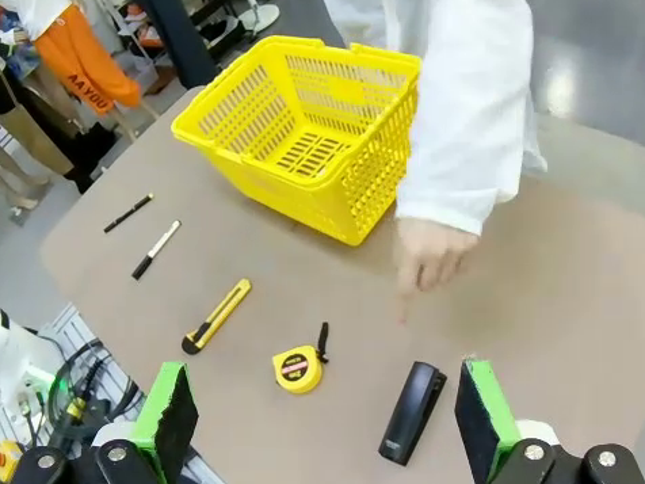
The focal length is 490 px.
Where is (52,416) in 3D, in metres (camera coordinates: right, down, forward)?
(-0.561, 0.369, 0.876)

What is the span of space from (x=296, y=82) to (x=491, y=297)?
1.671 feet

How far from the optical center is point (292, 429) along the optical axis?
0.598m

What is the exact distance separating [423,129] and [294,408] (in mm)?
381

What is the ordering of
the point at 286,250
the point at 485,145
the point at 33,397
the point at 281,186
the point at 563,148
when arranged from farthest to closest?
the point at 563,148, the point at 33,397, the point at 286,250, the point at 281,186, the point at 485,145

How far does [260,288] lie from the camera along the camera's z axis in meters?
0.748

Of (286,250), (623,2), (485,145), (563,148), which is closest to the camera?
(485,145)

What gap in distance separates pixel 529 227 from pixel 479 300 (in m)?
0.133

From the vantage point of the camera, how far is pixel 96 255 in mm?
946

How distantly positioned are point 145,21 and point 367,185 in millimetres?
3242

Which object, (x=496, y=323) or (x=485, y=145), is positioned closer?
(x=485, y=145)

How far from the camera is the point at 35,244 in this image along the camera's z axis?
2796mm

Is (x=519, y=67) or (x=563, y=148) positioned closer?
(x=519, y=67)

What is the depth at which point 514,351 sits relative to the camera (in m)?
0.556

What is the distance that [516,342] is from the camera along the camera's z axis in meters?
0.563

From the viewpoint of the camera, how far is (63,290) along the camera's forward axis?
3.017 ft

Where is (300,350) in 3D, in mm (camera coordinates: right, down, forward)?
(-29, 143, 638)

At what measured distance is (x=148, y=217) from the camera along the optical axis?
0.957 metres

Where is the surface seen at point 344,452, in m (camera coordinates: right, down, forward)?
(0.027, 0.253, 0.557)

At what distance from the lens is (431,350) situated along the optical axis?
0.598 m

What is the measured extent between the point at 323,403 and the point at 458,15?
48.1 cm

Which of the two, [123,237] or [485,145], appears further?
[123,237]

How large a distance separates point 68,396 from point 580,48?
257.3 cm
